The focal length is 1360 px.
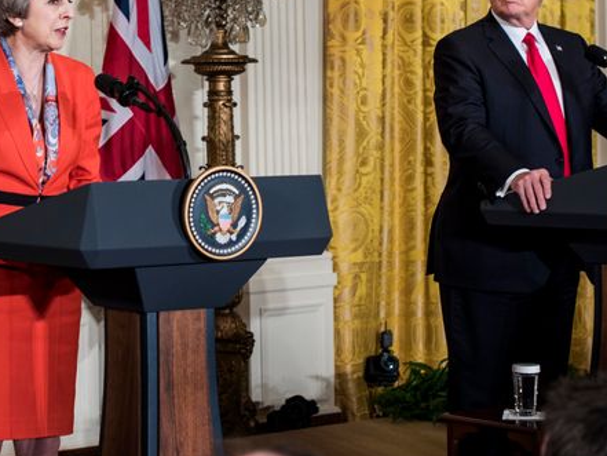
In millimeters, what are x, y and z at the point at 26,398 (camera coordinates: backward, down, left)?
(-3574, 453, 733)

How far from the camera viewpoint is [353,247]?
7250mm

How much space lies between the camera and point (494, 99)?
13.7ft

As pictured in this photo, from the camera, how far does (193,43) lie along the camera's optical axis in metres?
6.35

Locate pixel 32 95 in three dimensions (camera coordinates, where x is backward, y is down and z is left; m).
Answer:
(-3.59, -0.35, 0.72)

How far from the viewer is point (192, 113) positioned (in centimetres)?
666

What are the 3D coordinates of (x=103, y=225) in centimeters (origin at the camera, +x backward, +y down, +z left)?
(-288, -1, 43)

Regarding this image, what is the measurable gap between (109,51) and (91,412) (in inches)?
66.2

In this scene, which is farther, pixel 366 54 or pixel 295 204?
pixel 366 54

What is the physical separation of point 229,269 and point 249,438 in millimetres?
3439

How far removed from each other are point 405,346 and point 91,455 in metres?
2.05

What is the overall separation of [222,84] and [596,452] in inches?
185

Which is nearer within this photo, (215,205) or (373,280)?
(215,205)

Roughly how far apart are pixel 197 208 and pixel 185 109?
3.70m

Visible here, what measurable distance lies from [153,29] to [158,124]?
17.0 inches

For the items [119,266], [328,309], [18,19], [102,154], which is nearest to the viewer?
[119,266]

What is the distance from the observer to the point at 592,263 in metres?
3.99

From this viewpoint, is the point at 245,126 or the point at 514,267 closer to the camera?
the point at 514,267

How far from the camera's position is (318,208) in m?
3.22

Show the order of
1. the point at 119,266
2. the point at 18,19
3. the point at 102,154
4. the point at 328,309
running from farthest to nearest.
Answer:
the point at 328,309
the point at 102,154
the point at 18,19
the point at 119,266

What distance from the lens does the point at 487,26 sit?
167 inches

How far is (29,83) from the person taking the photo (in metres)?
3.60

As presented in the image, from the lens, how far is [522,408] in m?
4.01
